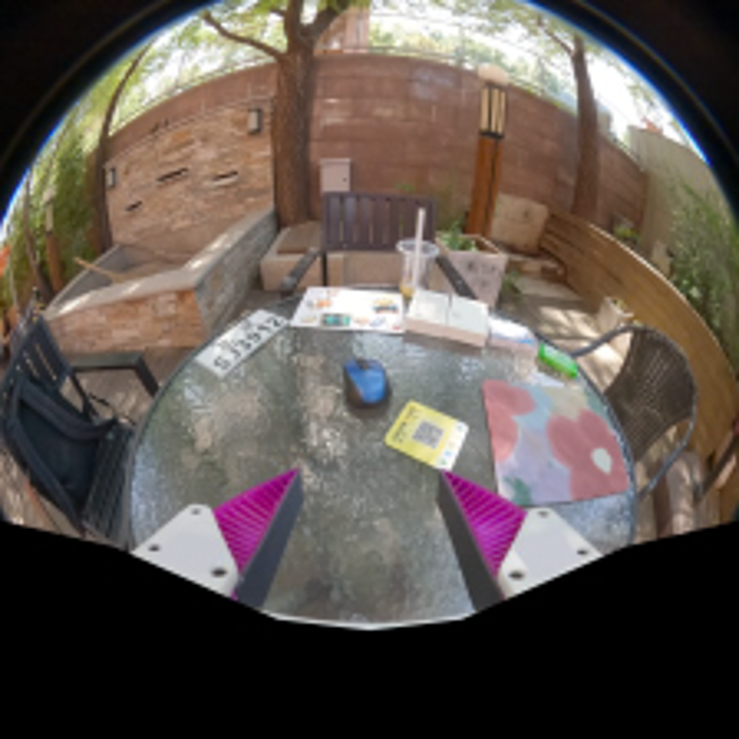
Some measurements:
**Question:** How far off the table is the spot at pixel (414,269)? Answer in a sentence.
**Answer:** Measured up from the table, the spot at pixel (414,269) is at 6.9 centimetres.

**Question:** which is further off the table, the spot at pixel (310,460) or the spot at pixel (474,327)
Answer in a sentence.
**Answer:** Of the spot at pixel (310,460) and the spot at pixel (474,327), the spot at pixel (474,327) is higher.

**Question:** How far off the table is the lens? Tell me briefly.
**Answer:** The lens's height over the table is 29.8 centimetres.

